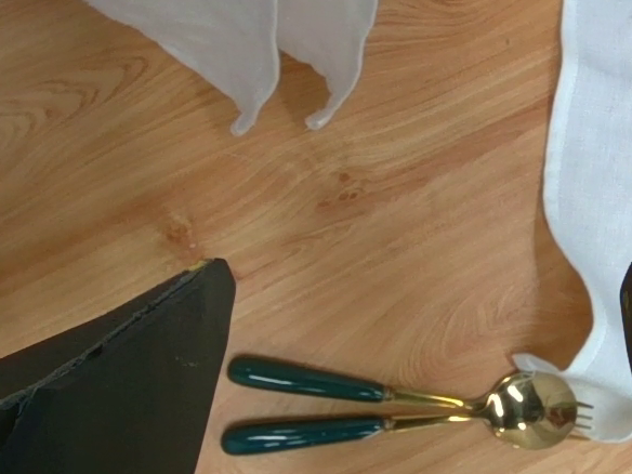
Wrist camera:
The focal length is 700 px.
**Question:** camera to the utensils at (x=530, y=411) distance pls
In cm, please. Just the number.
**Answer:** 37.7

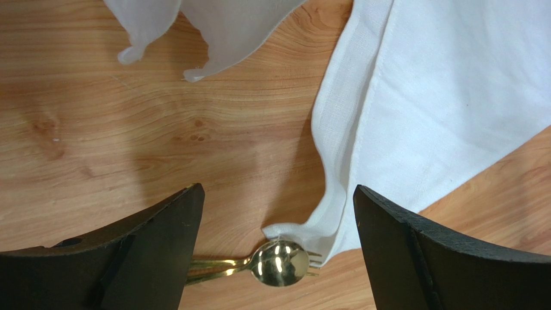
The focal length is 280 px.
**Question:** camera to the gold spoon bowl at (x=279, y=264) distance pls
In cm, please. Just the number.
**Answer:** 23.2

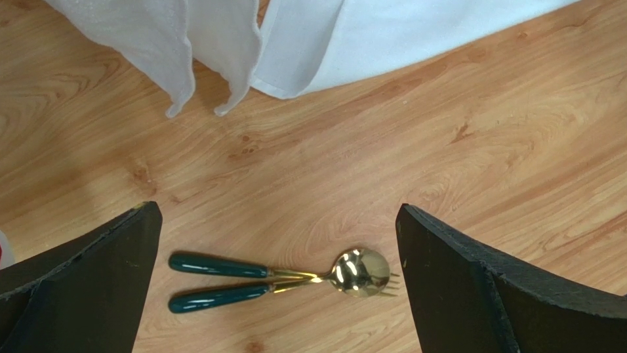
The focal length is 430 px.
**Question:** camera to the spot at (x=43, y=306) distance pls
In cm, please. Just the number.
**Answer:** 7.4

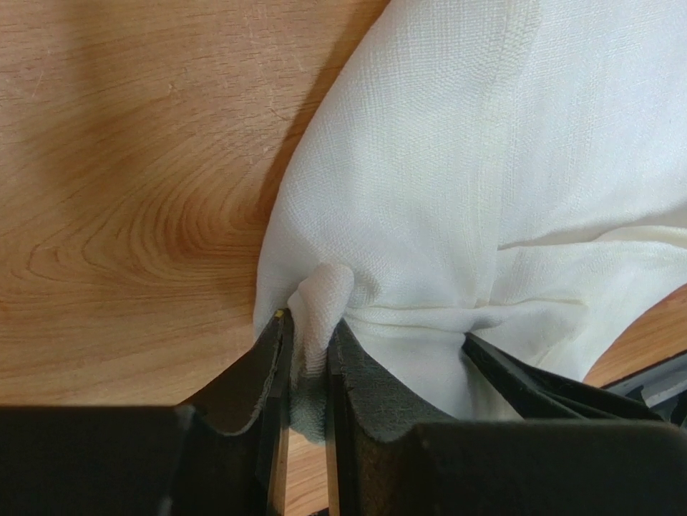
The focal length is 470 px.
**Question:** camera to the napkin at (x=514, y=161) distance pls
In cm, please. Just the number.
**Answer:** 17.5

